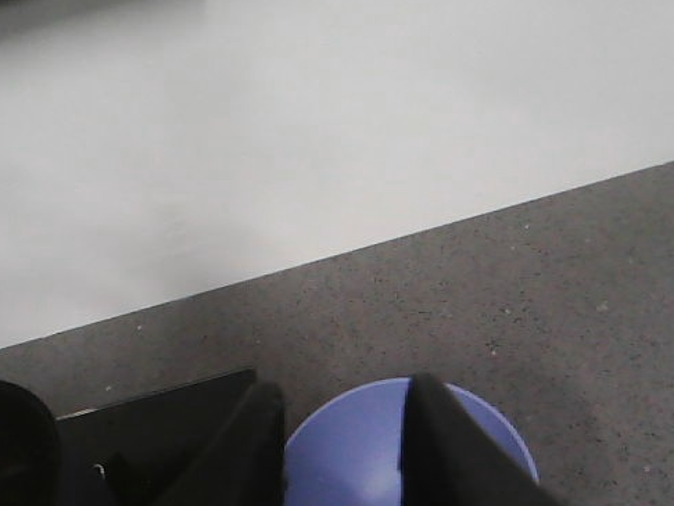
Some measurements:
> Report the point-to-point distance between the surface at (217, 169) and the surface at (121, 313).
176 millimetres
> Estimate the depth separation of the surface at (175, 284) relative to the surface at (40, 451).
252 millimetres
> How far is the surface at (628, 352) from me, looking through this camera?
469 millimetres
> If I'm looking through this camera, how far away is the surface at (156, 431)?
514 millimetres
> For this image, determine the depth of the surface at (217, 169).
541 millimetres
